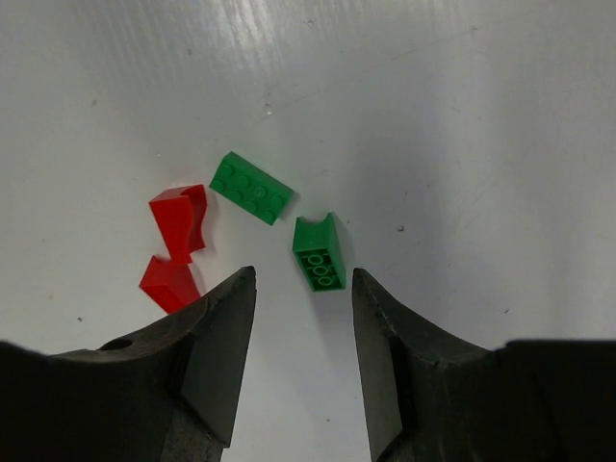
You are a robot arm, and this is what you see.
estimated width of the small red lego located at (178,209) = 2 cm
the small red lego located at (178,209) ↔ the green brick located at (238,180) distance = 3 cm
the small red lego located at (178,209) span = 3 cm
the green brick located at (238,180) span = 3 cm
